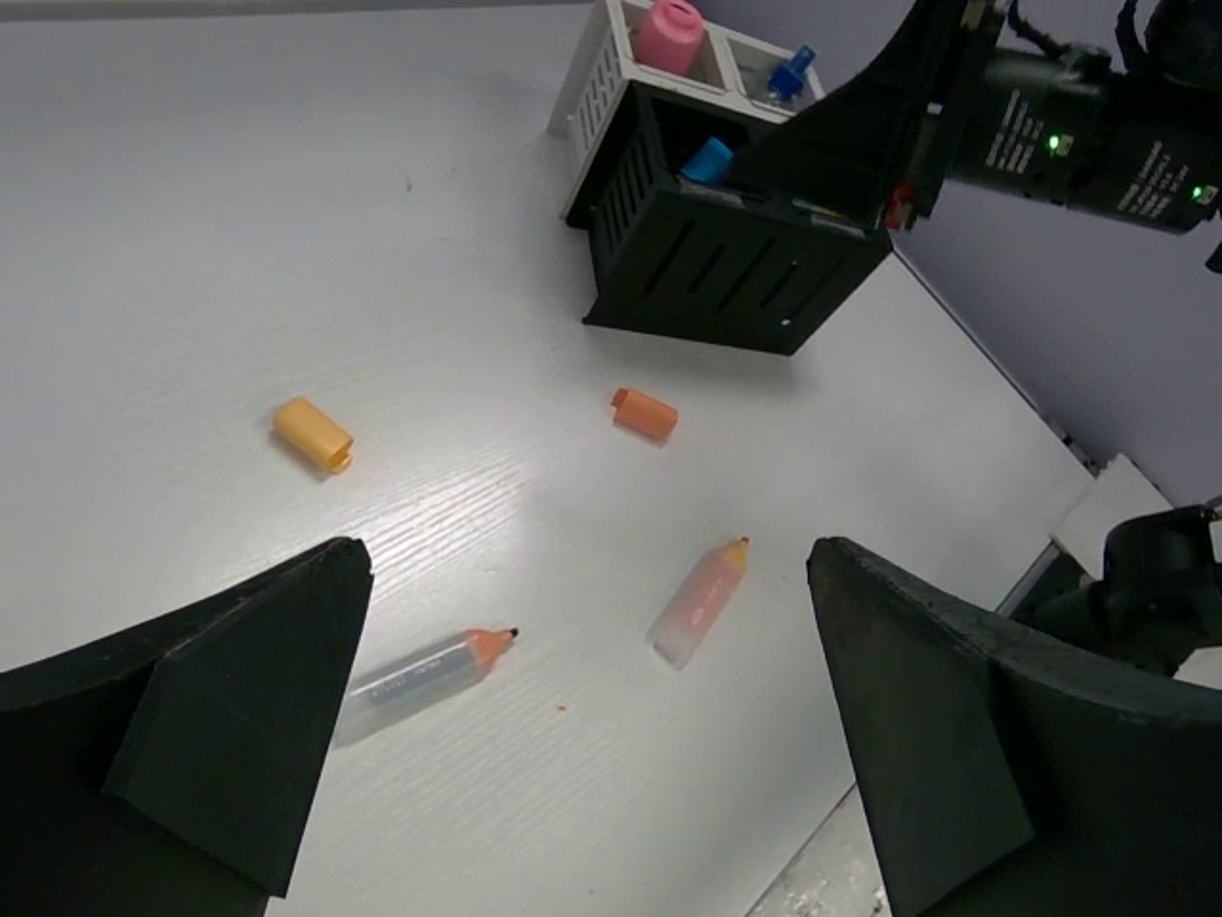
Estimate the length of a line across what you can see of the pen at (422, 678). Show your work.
Real size ≈ 2.8 cm
Endpoints: (410, 653), (434, 703)
Size in pixels = √((434 - 410)² + (703 - 653)²) = 55 px
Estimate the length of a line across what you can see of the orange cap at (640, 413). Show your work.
Real size ≈ 4.4 cm
Endpoints: (614, 401), (673, 428)
Size in pixels = √((673 - 614)² + (428 - 401)²) = 65 px
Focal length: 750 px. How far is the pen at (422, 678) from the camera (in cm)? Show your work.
Depth = focal length × real size / size in pixels = 750 × 2.8 / 55 = 38.2 cm
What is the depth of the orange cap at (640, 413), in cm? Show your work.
Depth = focal length × real size / size in pixels = 750 × 4.4 / 65 = 50.8 cm
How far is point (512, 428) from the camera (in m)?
0.473
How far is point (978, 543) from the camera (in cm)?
60.2
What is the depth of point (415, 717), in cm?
36.7
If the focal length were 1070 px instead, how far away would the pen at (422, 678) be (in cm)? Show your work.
Depth = focal length × real size / size in pixels = 1070 × 2.8 / 55 = 54.5 cm
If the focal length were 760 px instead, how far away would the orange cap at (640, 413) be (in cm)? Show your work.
Depth = focal length × real size / size in pixels = 760 × 4.4 / 65 = 51.4 cm
